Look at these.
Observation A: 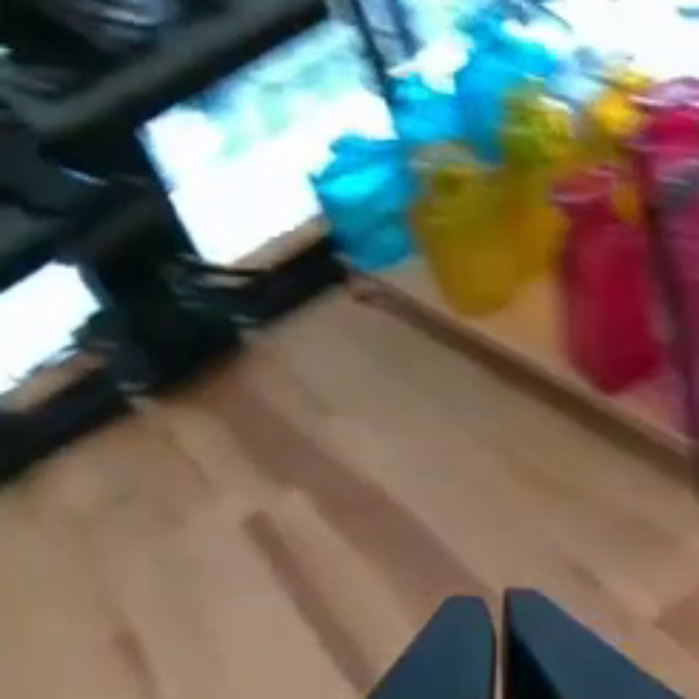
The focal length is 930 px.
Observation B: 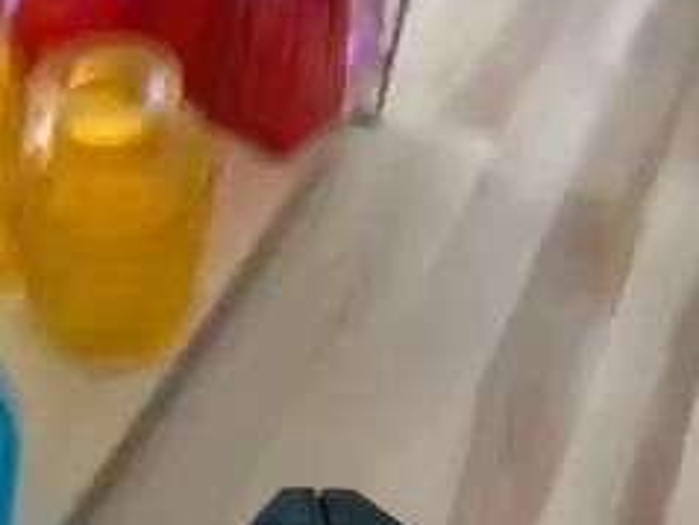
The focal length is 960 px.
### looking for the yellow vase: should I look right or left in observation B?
left

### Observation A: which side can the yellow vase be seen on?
right

